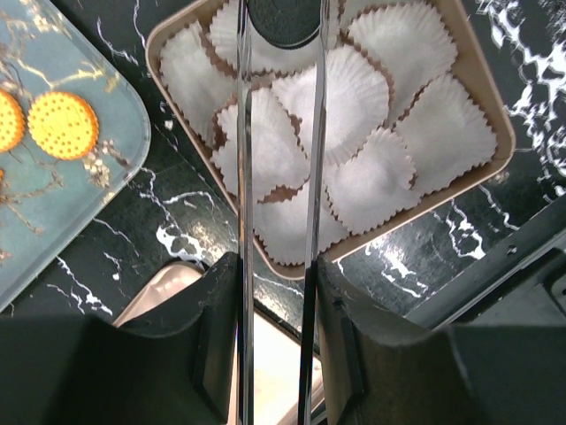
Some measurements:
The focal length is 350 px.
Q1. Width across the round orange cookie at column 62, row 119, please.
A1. Approximately 49 mm.

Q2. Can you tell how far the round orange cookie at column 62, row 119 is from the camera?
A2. Approximately 248 mm.

